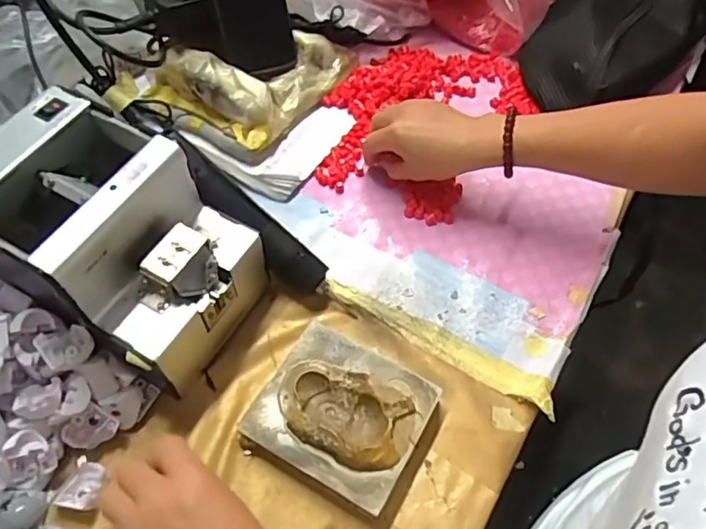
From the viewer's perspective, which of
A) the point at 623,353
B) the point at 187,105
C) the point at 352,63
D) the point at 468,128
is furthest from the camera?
the point at 623,353

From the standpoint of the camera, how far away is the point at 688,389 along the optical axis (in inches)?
9.00

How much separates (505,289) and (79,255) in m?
0.340

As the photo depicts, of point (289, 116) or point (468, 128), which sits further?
point (289, 116)

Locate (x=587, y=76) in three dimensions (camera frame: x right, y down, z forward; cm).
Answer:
(24.0, -19.3, 58.3)

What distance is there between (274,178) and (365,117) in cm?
12.9

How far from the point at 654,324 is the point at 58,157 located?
4.313ft

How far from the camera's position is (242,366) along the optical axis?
45.3 centimetres

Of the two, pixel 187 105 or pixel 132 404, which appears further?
pixel 187 105

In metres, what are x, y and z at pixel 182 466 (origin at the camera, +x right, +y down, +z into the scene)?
(-0.102, 0.121, 0.332)

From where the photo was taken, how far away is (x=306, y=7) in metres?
0.644

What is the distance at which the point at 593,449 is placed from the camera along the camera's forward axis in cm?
119.2

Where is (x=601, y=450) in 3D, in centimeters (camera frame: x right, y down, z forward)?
(52.0, 39.1, 117.8)

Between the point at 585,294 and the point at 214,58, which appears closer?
the point at 585,294

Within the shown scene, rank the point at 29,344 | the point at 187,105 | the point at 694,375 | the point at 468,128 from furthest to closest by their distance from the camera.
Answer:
the point at 187,105 > the point at 468,128 > the point at 29,344 > the point at 694,375

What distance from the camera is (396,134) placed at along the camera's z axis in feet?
1.634

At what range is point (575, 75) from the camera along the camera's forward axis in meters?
0.595

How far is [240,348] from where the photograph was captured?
18.20 inches

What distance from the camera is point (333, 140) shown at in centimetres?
59.5

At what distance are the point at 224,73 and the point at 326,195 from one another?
0.162 m

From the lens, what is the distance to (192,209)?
1.417 feet

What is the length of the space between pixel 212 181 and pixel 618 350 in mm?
1138

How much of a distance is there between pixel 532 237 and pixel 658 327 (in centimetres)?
96.7
